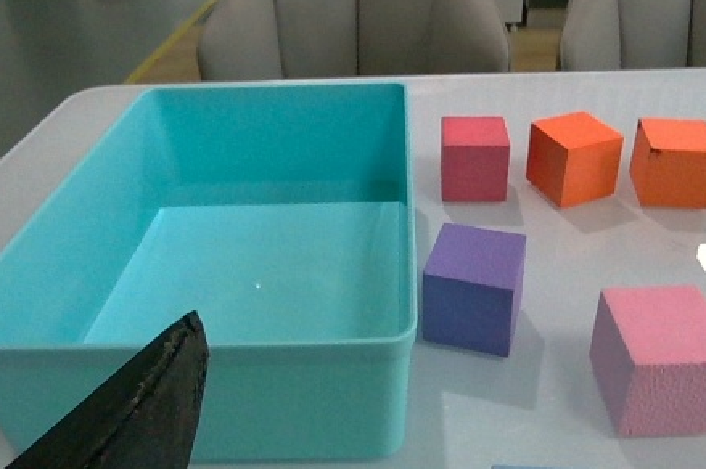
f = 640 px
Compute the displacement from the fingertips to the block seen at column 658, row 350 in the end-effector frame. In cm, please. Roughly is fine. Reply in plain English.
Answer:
For the jaws to reach the block seen at column 658, row 350, they need to travel 13 cm right, 18 cm down and 17 cm forward.
